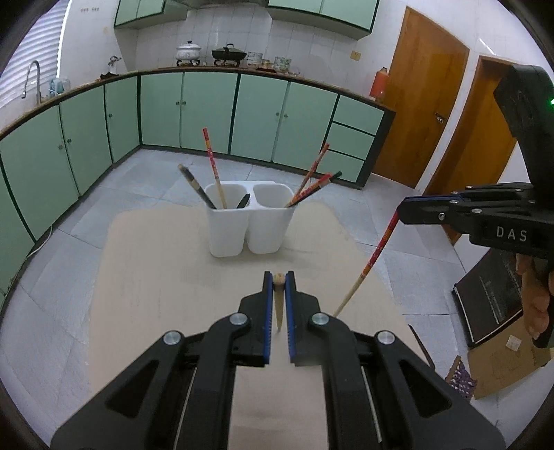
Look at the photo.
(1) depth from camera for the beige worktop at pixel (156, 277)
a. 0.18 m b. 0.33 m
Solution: b. 0.33 m
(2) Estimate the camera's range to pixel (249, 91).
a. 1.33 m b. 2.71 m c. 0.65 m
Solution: a. 1.33 m
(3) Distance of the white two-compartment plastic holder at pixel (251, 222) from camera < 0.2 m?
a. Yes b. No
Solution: b. No
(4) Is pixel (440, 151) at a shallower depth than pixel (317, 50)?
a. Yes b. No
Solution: b. No
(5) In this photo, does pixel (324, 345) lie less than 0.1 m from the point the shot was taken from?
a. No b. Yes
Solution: b. Yes
